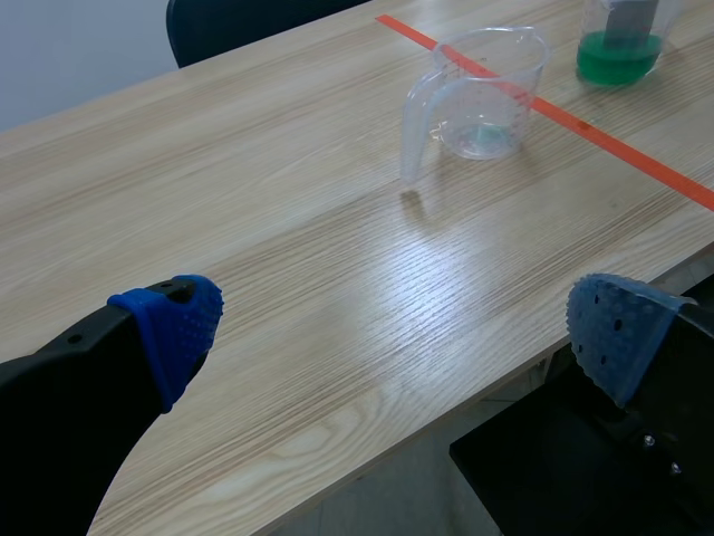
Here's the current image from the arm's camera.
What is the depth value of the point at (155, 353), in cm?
8.6 centimeters or so.

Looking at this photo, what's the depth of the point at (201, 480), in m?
Depth: 0.254 meters.

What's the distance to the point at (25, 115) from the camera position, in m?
Depth: 0.667 meters.

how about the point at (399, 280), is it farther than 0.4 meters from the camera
no

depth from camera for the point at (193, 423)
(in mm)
277 millimeters or so.

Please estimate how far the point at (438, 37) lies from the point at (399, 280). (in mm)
Estimated: 409 millimeters.

